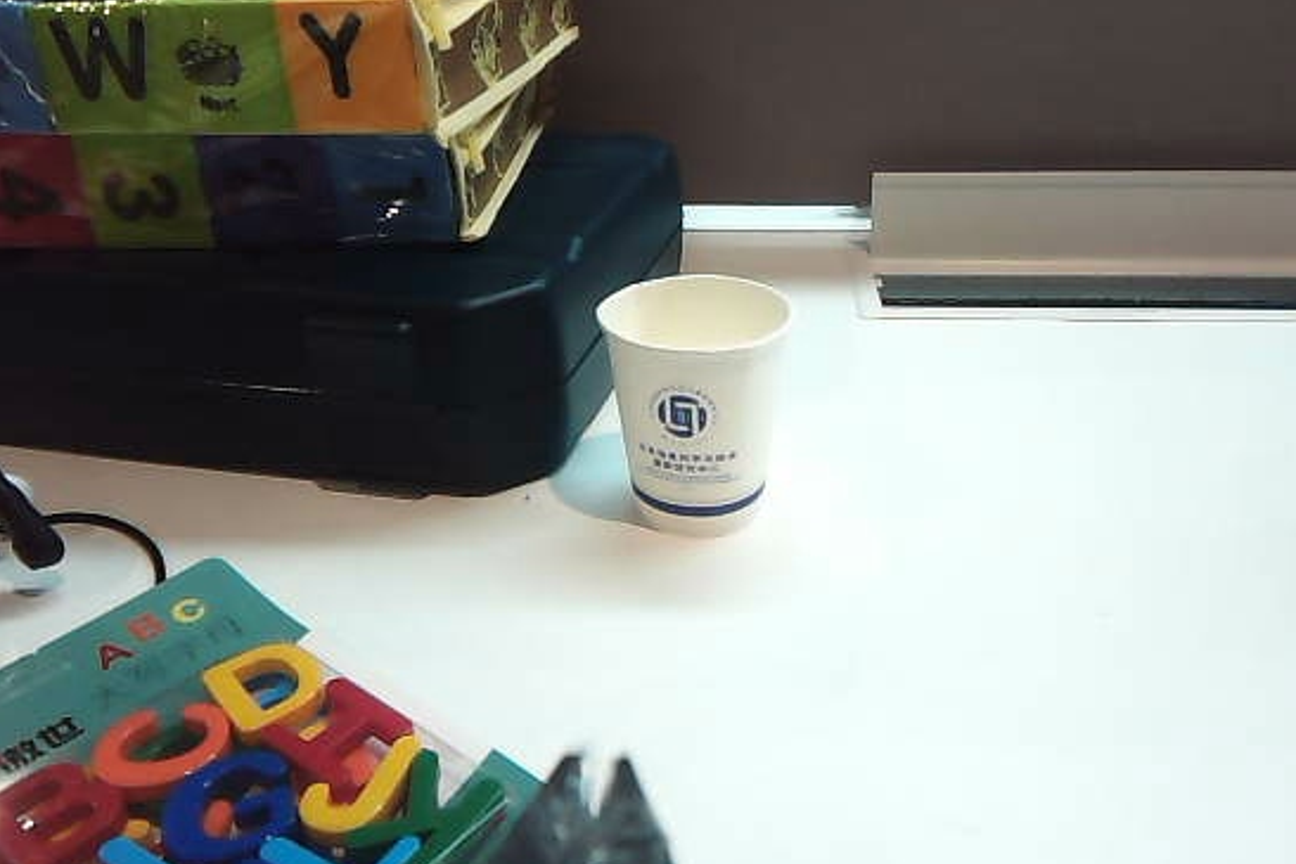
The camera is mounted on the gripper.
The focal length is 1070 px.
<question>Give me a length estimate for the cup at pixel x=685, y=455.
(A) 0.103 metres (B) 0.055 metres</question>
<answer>(A)</answer>
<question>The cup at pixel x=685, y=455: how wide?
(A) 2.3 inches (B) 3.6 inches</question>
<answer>(A)</answer>
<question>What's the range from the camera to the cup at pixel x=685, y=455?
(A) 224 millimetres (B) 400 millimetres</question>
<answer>(B)</answer>
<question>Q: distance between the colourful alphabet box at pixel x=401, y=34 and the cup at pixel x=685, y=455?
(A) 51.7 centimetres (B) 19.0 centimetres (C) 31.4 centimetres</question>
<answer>(B)</answer>
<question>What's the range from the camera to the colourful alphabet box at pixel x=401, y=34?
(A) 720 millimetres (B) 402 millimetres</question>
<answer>(B)</answer>
